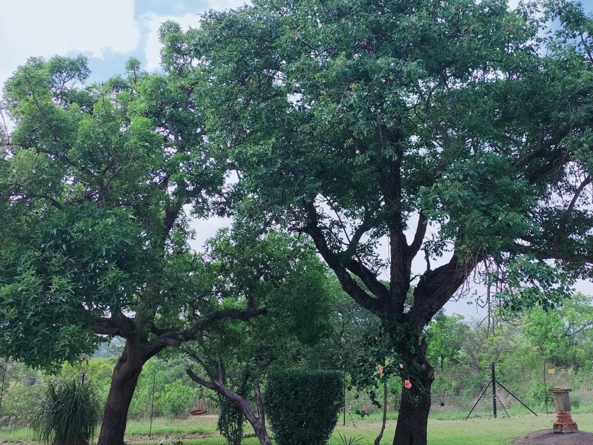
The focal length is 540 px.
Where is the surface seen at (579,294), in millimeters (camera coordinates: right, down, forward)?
(14383, 3649, 26840)

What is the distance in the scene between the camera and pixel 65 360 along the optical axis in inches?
298

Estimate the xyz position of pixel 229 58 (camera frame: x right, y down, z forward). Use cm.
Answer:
(-104, -258, 856)

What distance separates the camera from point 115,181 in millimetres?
8337

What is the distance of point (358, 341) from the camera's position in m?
9.84

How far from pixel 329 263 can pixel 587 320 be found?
2172 cm

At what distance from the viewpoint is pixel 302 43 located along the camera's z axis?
7.75m

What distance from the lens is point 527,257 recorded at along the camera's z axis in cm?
632

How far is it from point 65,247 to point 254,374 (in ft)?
16.2

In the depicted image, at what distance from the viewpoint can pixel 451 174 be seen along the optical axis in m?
6.94

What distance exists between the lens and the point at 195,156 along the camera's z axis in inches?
365

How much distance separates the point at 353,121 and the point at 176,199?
4167 millimetres

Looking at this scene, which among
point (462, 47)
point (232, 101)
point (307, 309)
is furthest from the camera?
point (307, 309)

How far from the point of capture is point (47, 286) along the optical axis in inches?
277

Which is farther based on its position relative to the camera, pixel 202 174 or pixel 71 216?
pixel 202 174

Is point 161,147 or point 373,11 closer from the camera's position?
point 373,11

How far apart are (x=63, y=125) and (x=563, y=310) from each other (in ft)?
80.3

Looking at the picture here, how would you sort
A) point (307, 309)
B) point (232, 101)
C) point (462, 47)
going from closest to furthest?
point (462, 47) → point (232, 101) → point (307, 309)

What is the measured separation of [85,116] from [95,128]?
43 cm

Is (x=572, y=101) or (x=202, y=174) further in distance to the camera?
(x=202, y=174)

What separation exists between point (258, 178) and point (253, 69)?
6.66ft

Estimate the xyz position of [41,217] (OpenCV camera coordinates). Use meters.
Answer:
(-3.62, -0.07, 7.96)

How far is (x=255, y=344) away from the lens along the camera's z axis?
11885 mm
